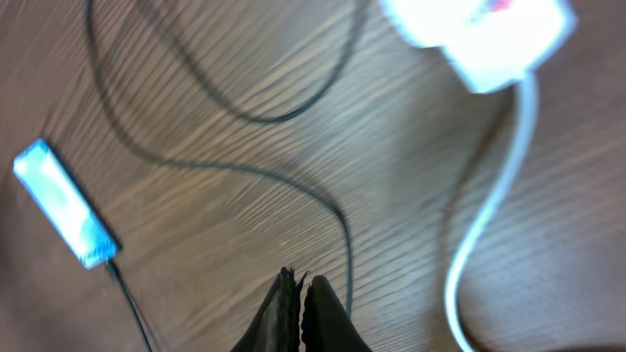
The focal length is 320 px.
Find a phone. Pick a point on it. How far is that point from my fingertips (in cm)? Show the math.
Where the fingertips would meet: pixel (309, 291), depth: about 9.5 cm
Phone: pixel (40, 171), depth: about 38.2 cm
Forward = object depth - fingertip depth = 38.2 - 9.5 = 28.7 cm
Right of the fingertips: about -32.8 cm
Down from the fingertips: about -3.9 cm
Straight-line distance = sqrt(forward^2 + right^2 + down^2) = sqrt(28.7^2 + (-32.8)^2 + (-3.9)^2) = 43.8 cm
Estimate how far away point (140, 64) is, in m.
0.304
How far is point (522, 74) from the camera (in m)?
0.220
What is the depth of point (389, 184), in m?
0.272
